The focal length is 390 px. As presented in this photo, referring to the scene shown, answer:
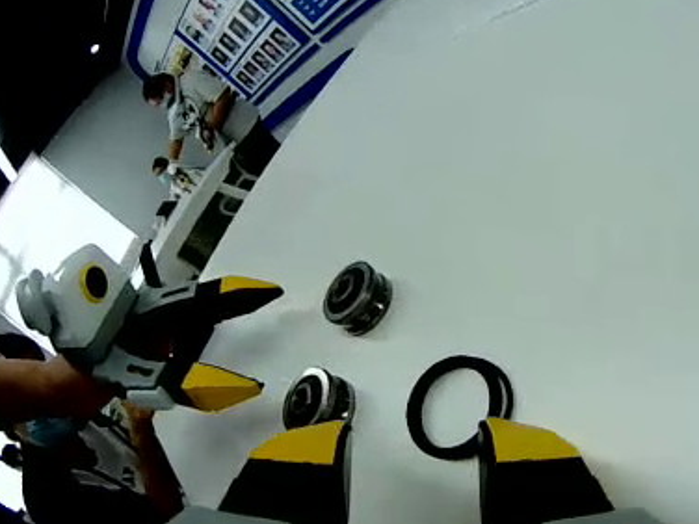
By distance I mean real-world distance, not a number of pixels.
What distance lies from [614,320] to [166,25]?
403.6cm

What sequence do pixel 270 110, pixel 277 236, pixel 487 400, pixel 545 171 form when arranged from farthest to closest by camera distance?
pixel 270 110 → pixel 277 236 → pixel 545 171 → pixel 487 400

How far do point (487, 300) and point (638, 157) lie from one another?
4.04 inches

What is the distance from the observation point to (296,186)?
528mm

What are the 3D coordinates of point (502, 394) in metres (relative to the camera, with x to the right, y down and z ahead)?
(0.057, 0.052, 0.137)

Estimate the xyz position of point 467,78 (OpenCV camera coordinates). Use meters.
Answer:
(0.107, -0.174, 0.331)

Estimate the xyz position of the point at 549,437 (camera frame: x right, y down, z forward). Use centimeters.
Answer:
(5.0, 4.7, 8.6)

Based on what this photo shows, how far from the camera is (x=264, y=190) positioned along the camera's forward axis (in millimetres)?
660

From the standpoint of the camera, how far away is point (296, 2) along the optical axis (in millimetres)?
2306

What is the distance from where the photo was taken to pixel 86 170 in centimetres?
359.6

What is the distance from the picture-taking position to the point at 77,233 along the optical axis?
11.597ft

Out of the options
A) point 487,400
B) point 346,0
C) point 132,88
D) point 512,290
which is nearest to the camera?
point 487,400

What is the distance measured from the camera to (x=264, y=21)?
254.8 centimetres

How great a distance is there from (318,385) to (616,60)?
27.1 cm

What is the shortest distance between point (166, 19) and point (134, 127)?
1.408 meters

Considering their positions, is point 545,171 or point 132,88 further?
point 132,88

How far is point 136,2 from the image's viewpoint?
275.3 cm

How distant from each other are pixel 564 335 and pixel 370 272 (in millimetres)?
119

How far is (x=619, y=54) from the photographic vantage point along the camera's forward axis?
0.185 metres

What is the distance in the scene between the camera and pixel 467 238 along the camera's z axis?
21.1cm

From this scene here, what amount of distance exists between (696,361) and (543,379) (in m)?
0.059

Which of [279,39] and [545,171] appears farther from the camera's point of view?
[279,39]

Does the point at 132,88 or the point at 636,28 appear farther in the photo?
the point at 132,88
